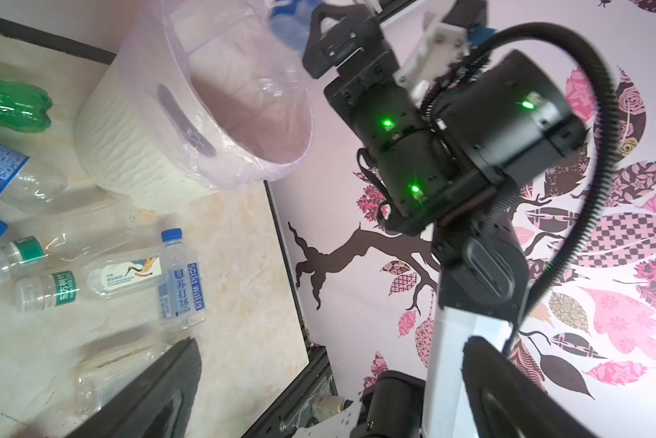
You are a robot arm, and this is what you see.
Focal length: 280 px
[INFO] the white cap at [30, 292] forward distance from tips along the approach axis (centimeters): 19.1
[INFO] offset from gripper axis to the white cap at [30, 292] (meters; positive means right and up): (-0.350, -0.156)
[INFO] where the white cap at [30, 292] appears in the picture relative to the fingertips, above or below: above
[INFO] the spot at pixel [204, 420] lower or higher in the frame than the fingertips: lower
